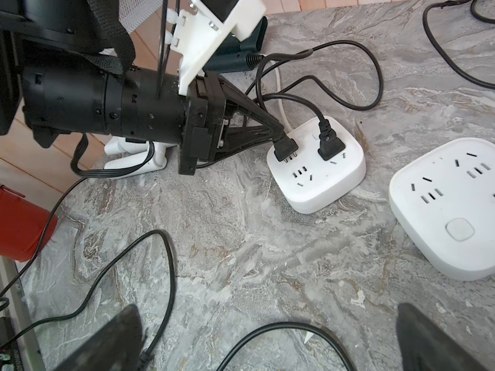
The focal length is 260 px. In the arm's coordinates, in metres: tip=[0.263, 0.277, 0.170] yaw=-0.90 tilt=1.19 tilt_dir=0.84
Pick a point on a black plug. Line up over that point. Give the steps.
Black plug: at (284, 150)
Where the gripper would land: (349, 362)
Offset right in the picture ≈ -0.029 m
Offset up in the picture ≈ 0.185 m
Picture right, in the arm's axes = (cos(yaw), sin(yaw)) = (cos(-0.90), sin(-0.90)) = (0.622, -0.783)
Picture up, in the arm's axes = (-sin(yaw), cos(yaw)) = (0.783, 0.622)
Move = offset right * picture right + offset up * picture up = -0.029 * (0.622, -0.783) + 0.185 * (0.783, 0.622) = (0.127, 0.138) m
Goal = tip + move = (0.263, 0.277) + (0.127, 0.138) = (0.390, 0.415) m
Length of the move = sqrt(0.127^2 + 0.138^2) = 0.188 m
Lined up to begin with (within 0.02 m)? 0.188 >= 0.02, so no
